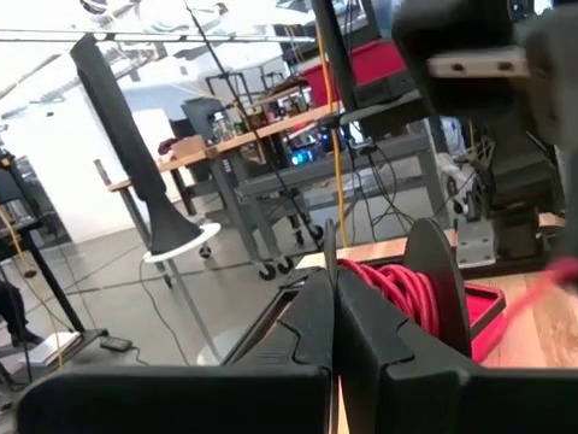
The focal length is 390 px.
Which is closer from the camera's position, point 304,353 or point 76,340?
point 304,353

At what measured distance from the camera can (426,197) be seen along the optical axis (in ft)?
7.490

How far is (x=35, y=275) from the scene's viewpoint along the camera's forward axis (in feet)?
7.922

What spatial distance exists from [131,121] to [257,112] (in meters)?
0.890

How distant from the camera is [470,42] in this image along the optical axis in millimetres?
157

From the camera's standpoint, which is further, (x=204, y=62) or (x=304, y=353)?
(x=204, y=62)

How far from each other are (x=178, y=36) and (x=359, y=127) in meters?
4.597

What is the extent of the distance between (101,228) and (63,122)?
1.454m

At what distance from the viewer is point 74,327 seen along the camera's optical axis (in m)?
2.684

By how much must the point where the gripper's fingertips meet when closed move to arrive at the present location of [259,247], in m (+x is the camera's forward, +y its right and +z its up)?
(2.774, -0.228, -0.206)

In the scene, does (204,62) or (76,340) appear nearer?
(76,340)

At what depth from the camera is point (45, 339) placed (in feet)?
8.657

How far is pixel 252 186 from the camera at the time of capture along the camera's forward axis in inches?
99.65

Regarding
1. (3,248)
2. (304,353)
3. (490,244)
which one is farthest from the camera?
(3,248)

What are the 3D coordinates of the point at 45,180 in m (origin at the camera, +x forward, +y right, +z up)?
(5.103, -3.163, 0.477)

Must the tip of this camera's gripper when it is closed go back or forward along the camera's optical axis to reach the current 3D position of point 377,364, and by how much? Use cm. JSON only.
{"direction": "back", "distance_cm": 4.5}

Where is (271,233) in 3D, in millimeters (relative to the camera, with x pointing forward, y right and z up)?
(2700, -118, -112)

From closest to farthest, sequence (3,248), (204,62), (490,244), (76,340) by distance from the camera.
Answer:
(490,244), (3,248), (76,340), (204,62)

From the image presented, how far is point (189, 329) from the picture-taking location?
2459 mm

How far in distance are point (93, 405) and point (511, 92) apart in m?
0.188

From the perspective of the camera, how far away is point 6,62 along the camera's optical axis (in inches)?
184.80

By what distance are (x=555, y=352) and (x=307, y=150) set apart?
2593 mm

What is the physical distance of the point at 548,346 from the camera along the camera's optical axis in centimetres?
37.2

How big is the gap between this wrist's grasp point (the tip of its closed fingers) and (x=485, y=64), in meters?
0.113

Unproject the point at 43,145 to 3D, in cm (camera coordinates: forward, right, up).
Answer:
(504.4, -314.0, 91.9)

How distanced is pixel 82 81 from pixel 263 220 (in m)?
1.347

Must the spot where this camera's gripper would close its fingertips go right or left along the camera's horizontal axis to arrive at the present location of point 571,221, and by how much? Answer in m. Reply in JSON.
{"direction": "right", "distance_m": 0.062}
